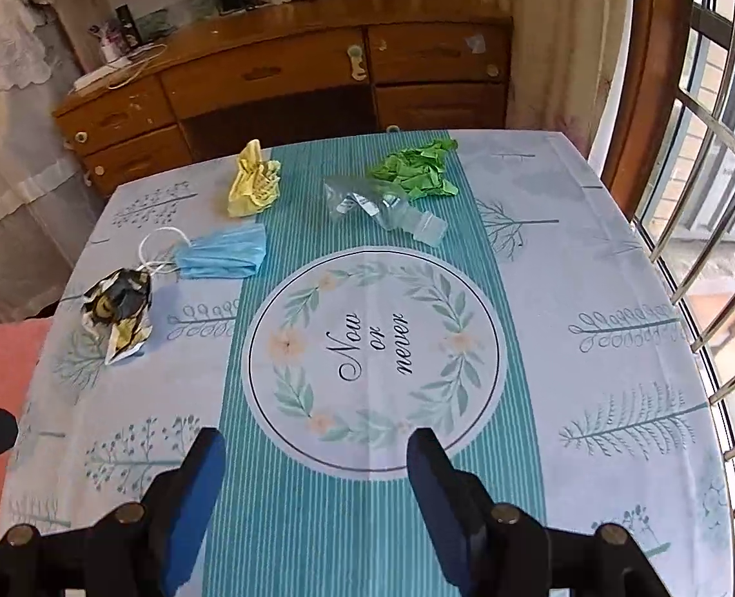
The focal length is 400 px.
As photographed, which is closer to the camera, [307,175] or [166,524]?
[166,524]

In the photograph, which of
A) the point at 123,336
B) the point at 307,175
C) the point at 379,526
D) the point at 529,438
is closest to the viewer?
the point at 379,526

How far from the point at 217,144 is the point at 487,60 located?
2.305ft

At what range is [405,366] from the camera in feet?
0.93

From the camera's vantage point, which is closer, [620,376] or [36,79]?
[620,376]

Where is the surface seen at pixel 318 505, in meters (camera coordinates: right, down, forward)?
(-0.028, 0.131, 0.225)

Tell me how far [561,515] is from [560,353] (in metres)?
0.12

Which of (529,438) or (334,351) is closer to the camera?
(529,438)

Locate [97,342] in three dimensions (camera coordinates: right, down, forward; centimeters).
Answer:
(-26.0, 3.8, 31.5)

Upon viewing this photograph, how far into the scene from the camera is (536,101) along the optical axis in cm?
69.4

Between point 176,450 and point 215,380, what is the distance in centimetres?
6.3

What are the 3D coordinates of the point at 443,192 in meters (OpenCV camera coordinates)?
(0.077, -0.106, 0.379)

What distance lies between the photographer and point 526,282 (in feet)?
1.05

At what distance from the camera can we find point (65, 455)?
0.805 feet

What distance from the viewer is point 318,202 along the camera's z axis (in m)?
0.40

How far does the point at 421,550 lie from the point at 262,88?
92.6 cm

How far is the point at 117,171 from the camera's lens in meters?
0.91

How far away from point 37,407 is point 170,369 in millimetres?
165

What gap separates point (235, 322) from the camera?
0.32m

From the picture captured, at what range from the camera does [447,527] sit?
7.8 cm

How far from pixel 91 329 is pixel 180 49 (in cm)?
82.7

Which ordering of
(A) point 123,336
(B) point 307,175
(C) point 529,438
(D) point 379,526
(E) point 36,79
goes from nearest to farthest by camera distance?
1. (D) point 379,526
2. (C) point 529,438
3. (A) point 123,336
4. (B) point 307,175
5. (E) point 36,79

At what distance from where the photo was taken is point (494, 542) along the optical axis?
2.72 inches
